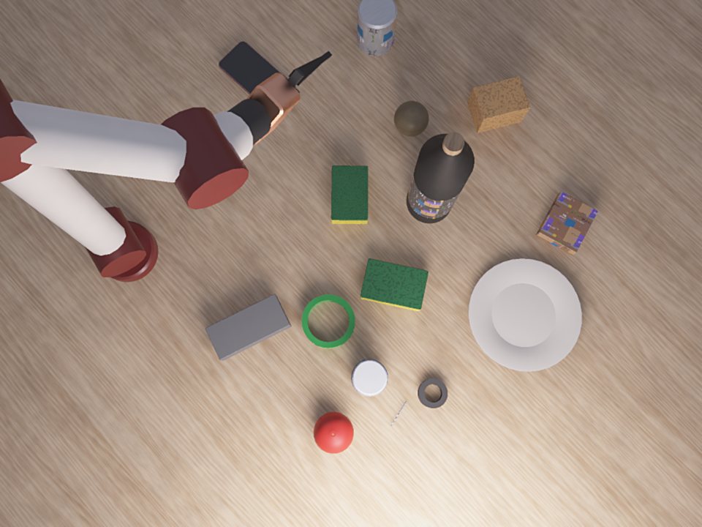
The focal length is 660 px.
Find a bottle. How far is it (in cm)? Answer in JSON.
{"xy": [439, 176], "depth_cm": 101.2}
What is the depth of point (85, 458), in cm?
117.5
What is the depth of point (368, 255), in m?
1.243
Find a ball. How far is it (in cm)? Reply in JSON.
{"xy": [411, 118], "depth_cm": 122.6}
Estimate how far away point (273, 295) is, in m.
1.192
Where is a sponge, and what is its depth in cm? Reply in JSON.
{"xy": [349, 194], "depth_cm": 123.1}
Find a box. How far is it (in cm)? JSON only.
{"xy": [567, 223], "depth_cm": 122.9}
